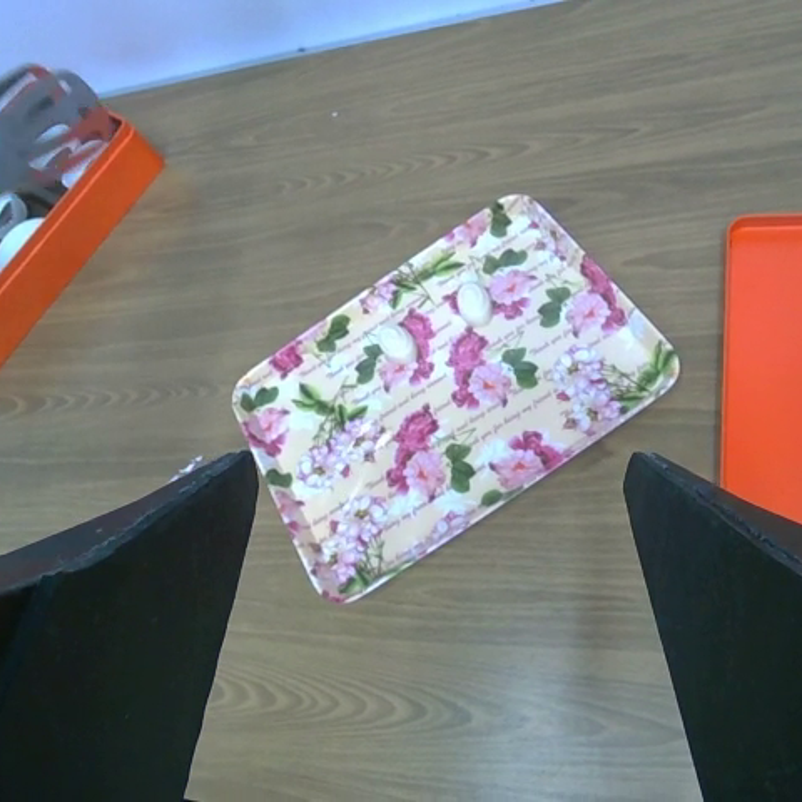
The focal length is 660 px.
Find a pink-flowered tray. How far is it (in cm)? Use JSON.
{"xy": [383, 455], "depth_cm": 48.9}
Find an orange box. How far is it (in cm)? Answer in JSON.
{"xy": [15, 299], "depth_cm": 63.8}
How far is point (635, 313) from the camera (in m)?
0.461
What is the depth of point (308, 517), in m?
0.489
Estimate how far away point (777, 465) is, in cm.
40.7
